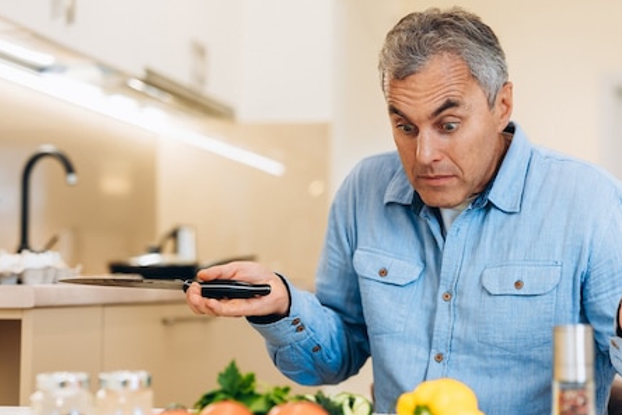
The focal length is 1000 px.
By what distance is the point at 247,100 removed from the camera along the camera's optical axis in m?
4.15

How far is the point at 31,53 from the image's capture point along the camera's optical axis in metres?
2.91

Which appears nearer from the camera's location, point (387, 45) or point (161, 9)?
point (387, 45)

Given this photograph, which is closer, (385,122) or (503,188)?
(503,188)

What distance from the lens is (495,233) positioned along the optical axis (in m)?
1.75

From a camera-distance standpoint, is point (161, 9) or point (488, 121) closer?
point (488, 121)

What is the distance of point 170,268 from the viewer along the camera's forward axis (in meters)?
3.12

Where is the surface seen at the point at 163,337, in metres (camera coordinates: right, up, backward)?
(-0.41, -0.36, -2.75)

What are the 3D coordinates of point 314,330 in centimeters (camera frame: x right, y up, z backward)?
(1, -22, -176)

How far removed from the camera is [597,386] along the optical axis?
5.61 ft

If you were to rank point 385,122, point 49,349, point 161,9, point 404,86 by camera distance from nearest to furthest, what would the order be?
point 404,86 → point 49,349 → point 161,9 → point 385,122

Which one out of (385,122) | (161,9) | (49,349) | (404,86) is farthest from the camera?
(385,122)

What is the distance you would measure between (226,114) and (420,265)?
2.35m

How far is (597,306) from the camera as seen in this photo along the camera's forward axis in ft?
5.47

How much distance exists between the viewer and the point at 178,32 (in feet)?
11.8

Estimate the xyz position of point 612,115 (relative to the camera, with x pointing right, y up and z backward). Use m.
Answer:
(1.80, 0.55, -5.92)

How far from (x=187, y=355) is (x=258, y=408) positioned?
190 cm

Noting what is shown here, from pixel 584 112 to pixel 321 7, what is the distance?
96.8 inches

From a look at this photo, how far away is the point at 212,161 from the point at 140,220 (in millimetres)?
381

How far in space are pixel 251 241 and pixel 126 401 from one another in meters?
3.08

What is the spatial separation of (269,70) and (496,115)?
2.46 metres

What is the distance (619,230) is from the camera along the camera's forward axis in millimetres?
1693

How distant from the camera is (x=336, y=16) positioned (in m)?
4.10
